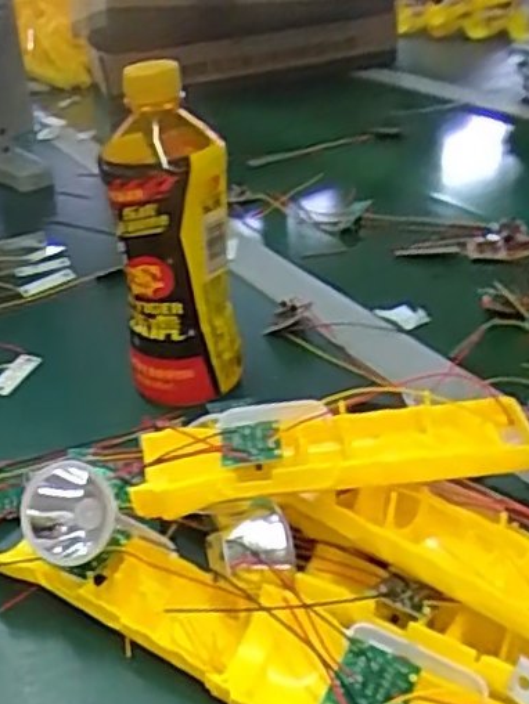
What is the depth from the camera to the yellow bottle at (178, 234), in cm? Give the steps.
Opposite edges: (154, 60), (180, 408)
Physical span across the line of sight ≈ 20.5 cm
Span in pixels = √((180 - 154)² + (408 - 60)²) = 349 px
Focal length ≈ 860 px
Distance = focal length · physical span / span in pixels = 860 · 20.5 / 349 = 50.5 cm
